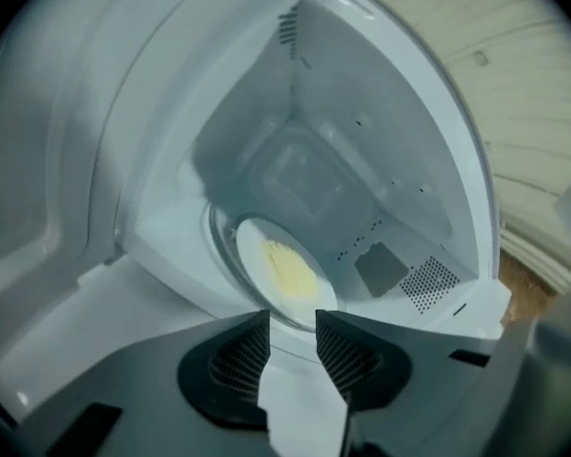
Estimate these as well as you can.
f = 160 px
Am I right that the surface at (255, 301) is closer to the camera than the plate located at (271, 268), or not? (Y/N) Y
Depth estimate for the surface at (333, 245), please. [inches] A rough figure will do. Close to 15 in.
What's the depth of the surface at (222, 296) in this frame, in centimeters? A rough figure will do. Approximately 11 cm.
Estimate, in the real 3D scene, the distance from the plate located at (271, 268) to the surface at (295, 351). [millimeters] About 92 mm apart.
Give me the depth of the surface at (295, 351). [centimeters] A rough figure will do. 14 cm, roughly.
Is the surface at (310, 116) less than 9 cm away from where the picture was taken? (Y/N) N
